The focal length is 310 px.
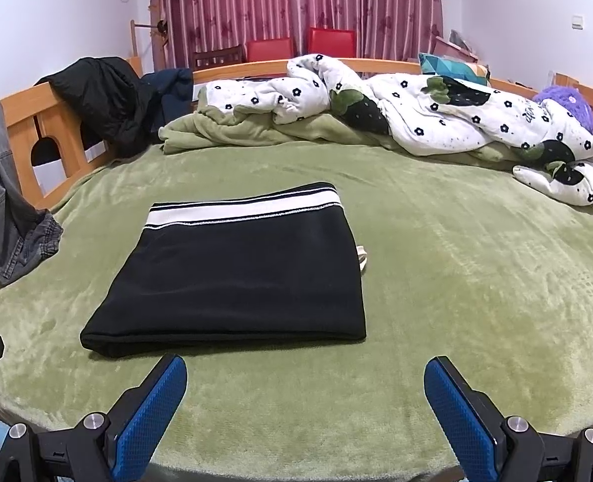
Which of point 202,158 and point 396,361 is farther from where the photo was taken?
point 202,158

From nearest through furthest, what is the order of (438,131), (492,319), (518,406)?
(518,406), (492,319), (438,131)

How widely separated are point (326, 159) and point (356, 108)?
0.681ft

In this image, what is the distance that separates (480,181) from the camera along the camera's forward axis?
2.197 feet

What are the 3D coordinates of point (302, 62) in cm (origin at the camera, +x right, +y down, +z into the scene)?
(1.6, -56.5, 85.2)

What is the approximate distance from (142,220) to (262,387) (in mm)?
465

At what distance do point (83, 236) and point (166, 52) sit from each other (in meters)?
2.384

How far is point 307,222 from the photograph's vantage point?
0.418m

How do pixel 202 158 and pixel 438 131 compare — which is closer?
pixel 438 131

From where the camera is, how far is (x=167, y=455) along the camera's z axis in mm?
219

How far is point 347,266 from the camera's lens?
358mm

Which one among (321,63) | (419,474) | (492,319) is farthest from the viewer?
(321,63)

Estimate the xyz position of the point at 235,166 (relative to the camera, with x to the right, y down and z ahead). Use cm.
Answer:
(-15.9, -19.7, 77.9)

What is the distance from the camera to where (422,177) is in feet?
2.226

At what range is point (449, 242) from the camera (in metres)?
0.458

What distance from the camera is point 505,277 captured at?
37.6 cm

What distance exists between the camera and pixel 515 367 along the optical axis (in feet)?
0.846

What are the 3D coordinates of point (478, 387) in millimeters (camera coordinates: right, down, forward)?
(189, 146, 249)

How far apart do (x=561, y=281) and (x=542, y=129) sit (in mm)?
539

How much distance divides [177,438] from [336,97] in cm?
89.7

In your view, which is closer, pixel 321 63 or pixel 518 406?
pixel 518 406

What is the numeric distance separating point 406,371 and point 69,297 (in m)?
0.502

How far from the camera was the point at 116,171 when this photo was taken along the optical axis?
2.867 feet
